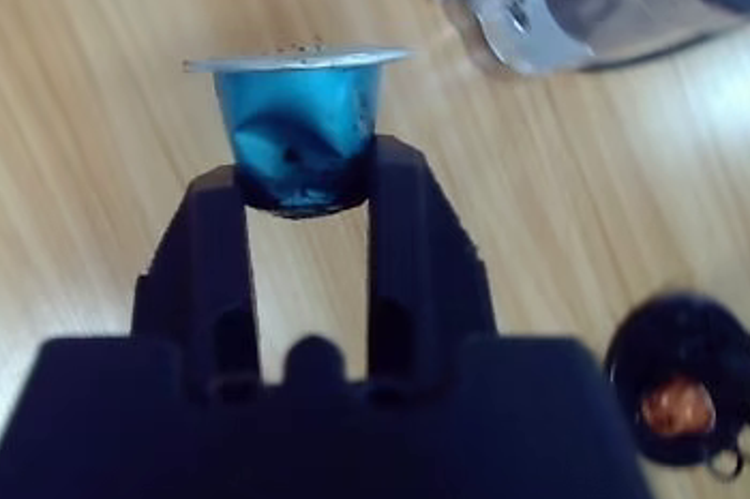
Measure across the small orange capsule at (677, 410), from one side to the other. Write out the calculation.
Actual span ≈ 3.4 cm
Edges: (677, 377), (677, 437)
Apparent span = 437 − 377 = 60 px
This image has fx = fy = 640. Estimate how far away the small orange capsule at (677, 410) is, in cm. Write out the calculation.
Depth = focal length × actual span / apparent span = 640 × 3.4 / 60 = 36.3 cm
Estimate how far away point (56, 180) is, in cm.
33.8
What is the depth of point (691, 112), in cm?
41.9
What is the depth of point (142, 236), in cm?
34.6
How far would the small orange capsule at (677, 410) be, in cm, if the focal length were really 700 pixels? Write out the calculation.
Depth = focal length × actual span / apparent span = 700 × 3.4 / 60 = 39.7 cm
